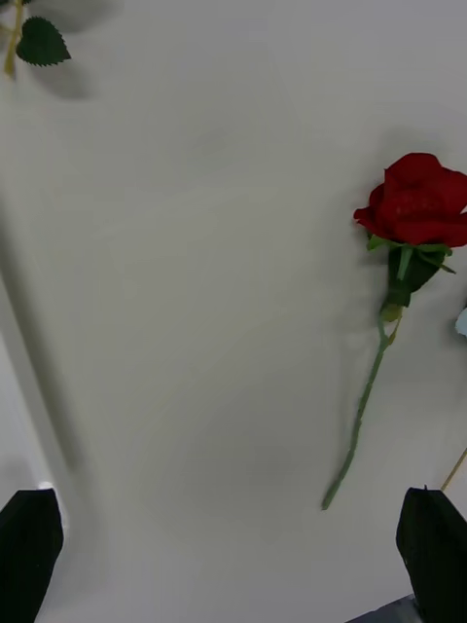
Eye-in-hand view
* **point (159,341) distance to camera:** 11.9 inches
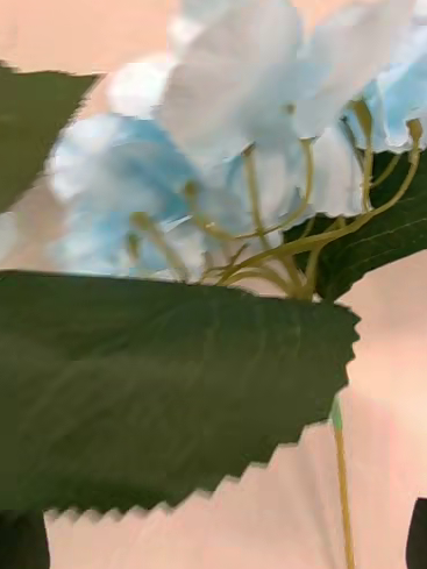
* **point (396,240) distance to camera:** 5.7 inches
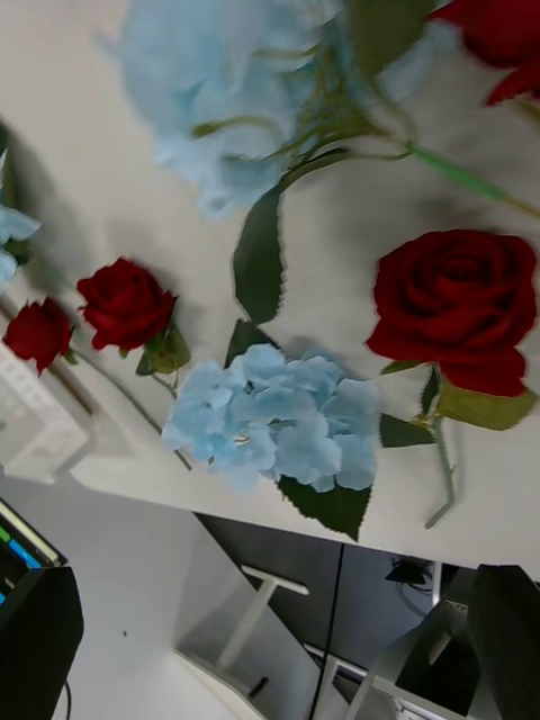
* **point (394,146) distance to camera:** 9.0 inches
